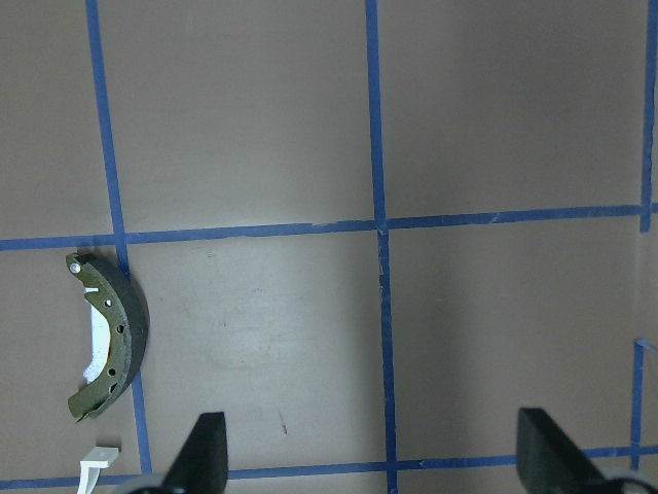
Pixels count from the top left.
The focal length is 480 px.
the brake shoe at (125,342) lateral side: left
the brake shoe at (125,342) camera range (centimeters): 43
